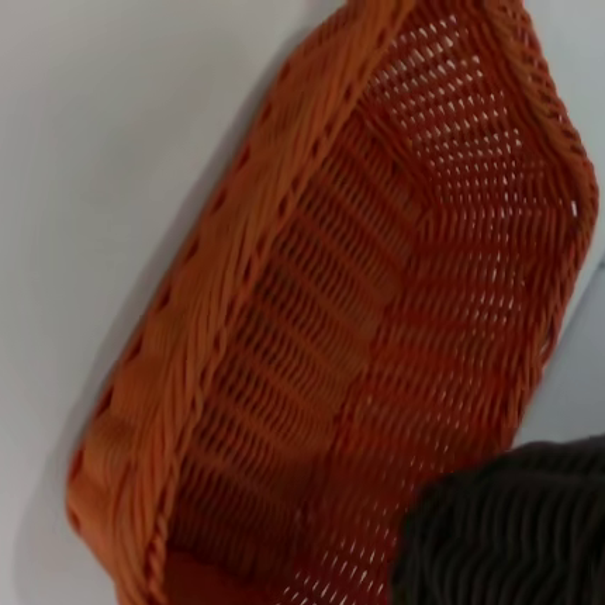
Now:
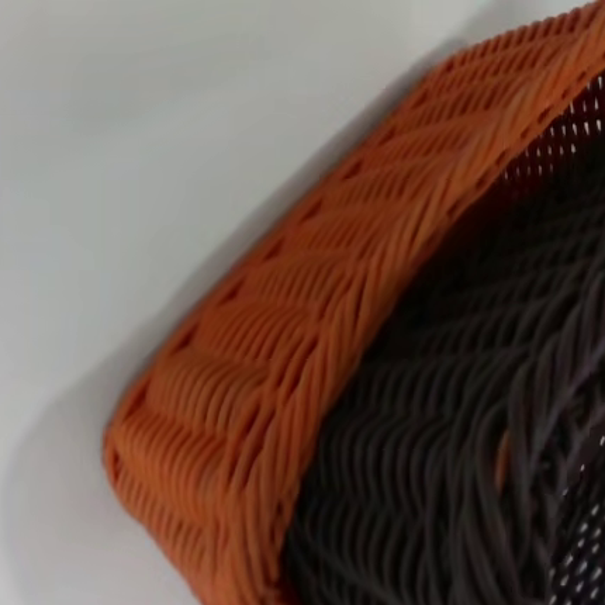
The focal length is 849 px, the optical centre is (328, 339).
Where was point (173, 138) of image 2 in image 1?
[37, 247]
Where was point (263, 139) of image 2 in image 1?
[127, 212]
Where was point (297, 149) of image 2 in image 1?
[166, 205]
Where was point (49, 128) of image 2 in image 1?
out of view
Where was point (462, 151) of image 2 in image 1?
[261, 189]
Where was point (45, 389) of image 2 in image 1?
out of view
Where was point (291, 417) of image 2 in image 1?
[148, 468]
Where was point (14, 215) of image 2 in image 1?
out of view
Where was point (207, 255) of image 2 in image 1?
[110, 323]
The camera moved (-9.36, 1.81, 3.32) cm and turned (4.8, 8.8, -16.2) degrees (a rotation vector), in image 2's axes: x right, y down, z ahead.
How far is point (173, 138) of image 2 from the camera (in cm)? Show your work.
In image 1: (37, 247)
Lens distortion: small
With the camera's turn undone = (37, 247) rotated by (-4.8, -8.8, 16.2) degrees = (-82, 213)
Parallax in x = -82 − 173 = -255 px
Pixels from centre = -82 − 328 = -410 px
Depth = (focal length × move right − pixels from centre × move ahead) / parallax = (849 × (-9.36) − (-410) × 3.32) / (-255) = (-7946.64 − (-1361.2)) / (-255) = -6585.44 / (-255) = 25.8 cm
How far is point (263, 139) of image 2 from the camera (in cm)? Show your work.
In image 1: (127, 212)
Lens distortion: small
With the camera's turn undone = (127, 212) rotated by (-4.8, -8.8, 16.2) degrees = (24, 208)
Parallax in x = 24 − 263 = -239 px
Pixels from centre = 24 − 328 = -304 px
Depth = (focal length × move right − pixels from centre × move ahead) / parallax = (849 × (-9.36) − (-304) × 3.32) / (-239) = (-7946.64 − (-1009.28)) / (-239) = -6937.36 / (-239) = 29.0 cm
